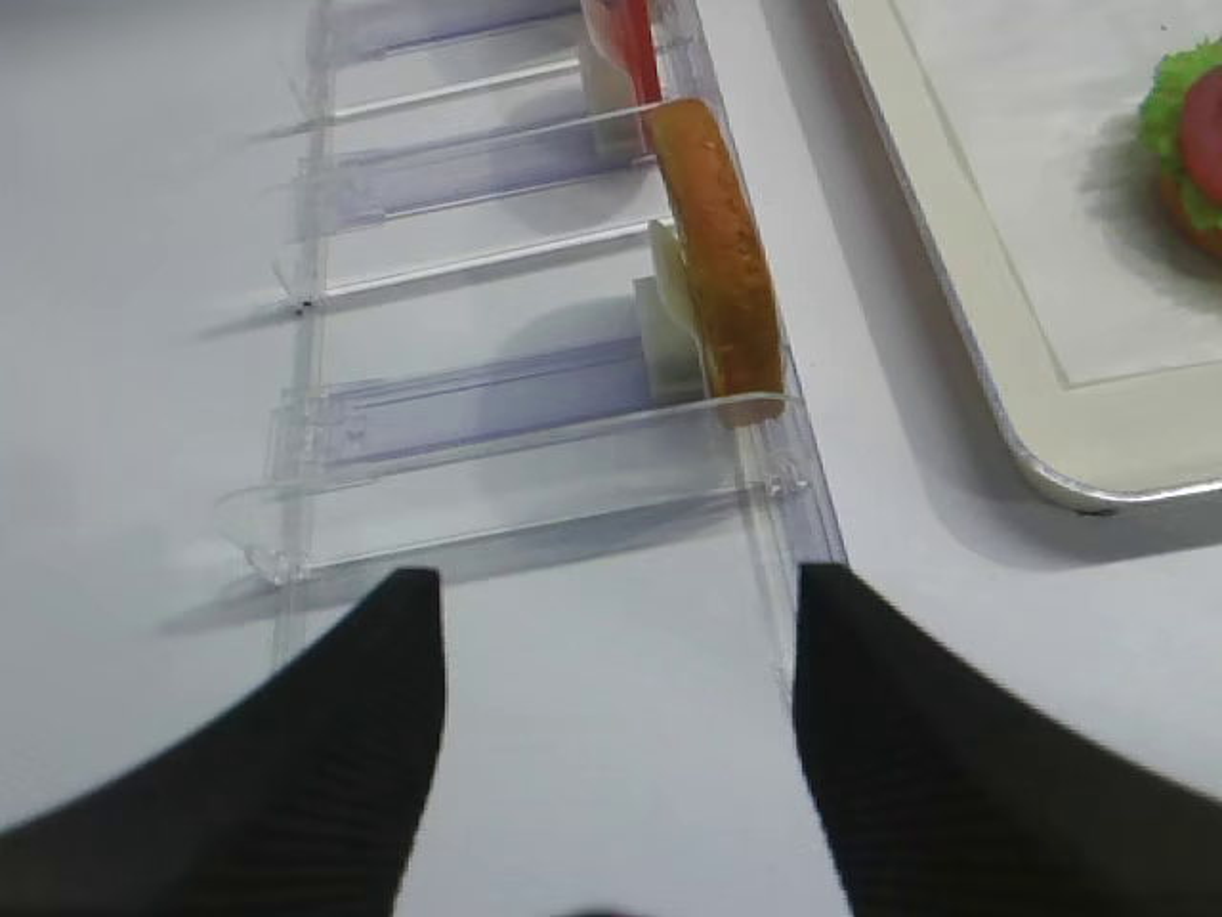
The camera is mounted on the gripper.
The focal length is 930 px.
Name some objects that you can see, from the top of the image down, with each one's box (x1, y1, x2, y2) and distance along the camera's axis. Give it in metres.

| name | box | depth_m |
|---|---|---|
| white tray | [829, 0, 1222, 512] | 0.292 |
| red food slice | [619, 0, 663, 105] | 0.344 |
| brown bread slice | [647, 99, 785, 424] | 0.241 |

